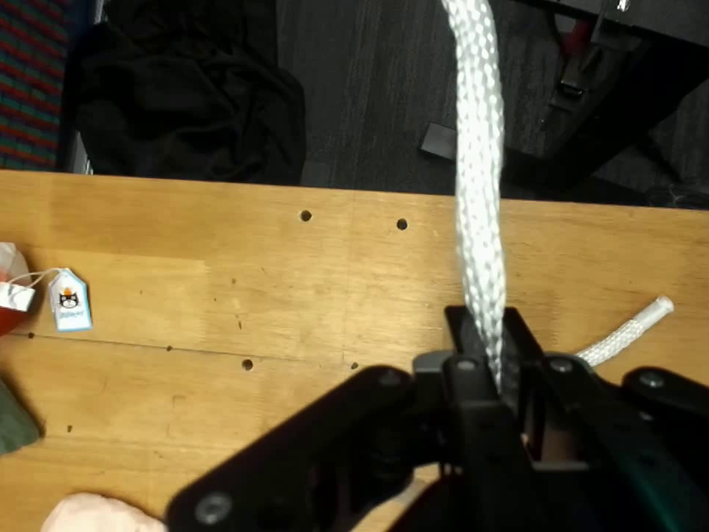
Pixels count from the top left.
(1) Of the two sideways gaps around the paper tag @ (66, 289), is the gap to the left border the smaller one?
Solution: Yes.
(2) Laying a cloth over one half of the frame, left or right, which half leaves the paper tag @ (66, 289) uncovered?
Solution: Right.
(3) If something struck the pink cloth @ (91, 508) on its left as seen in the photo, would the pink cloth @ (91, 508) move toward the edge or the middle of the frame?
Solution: The middle.
